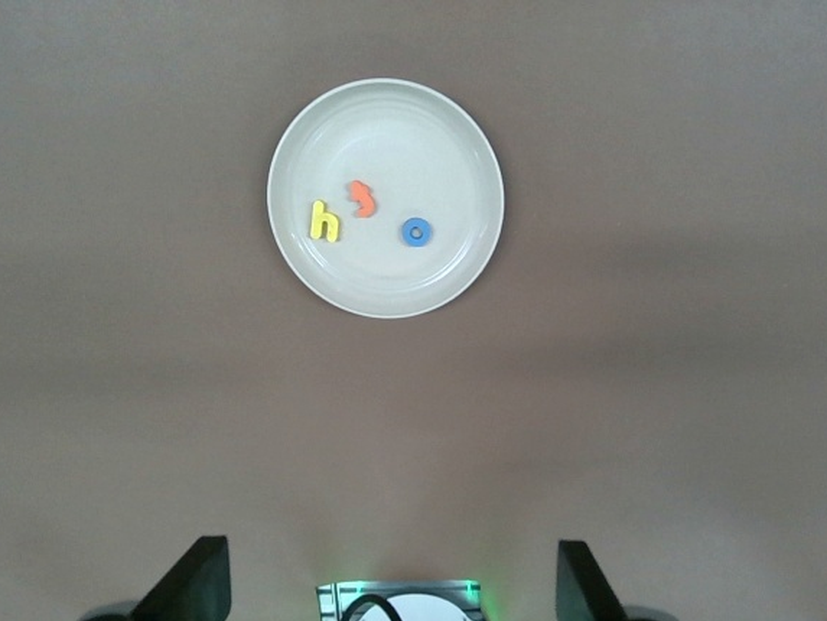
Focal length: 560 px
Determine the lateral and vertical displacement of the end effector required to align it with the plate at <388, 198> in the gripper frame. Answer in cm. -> Go 2.6 cm to the left and 15.2 cm up.
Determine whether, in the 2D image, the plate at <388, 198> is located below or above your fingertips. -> The plate at <388, 198> appears above the fingertips in the 2D image.
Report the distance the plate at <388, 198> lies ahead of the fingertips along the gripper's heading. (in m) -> About 0.342 m.
